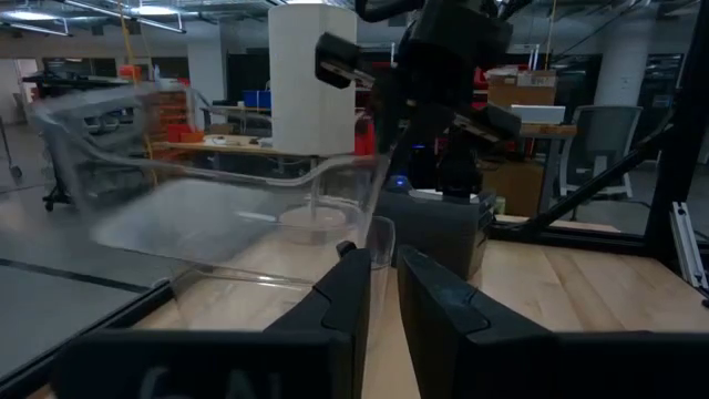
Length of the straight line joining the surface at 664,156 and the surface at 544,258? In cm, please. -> Taking depth into account, the surface at 664,156 and the surface at 544,258 are 27.0 centimeters apart.
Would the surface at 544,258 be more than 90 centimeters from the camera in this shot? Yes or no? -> no
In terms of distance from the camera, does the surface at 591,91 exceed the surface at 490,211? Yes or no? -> yes
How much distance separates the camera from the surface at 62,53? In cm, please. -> The surface at 62,53 appears at a camera distance of 445.8 centimeters.
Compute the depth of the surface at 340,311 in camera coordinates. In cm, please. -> Seen from the camera, the surface at 340,311 lies at a depth of 6.5 centimeters.
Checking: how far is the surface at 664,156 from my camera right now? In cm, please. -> The surface at 664,156 is at a depth of 62.2 centimeters.
